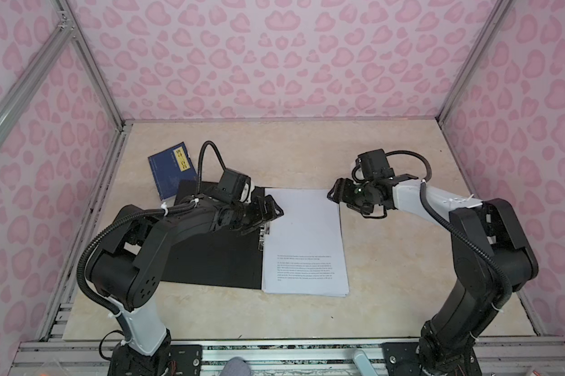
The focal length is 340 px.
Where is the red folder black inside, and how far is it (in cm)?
(238, 261), 89.2 cm
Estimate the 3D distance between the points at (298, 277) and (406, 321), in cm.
27.3
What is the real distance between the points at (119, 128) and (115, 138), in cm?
4.1
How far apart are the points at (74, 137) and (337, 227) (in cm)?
81.7
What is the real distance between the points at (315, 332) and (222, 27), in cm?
84.9
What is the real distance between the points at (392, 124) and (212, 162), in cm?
65.5
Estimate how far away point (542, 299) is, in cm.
83.6
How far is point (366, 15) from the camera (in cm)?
97.1
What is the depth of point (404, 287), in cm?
85.6
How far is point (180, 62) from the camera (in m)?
1.08
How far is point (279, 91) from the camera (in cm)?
117.7
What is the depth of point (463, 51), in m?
1.06
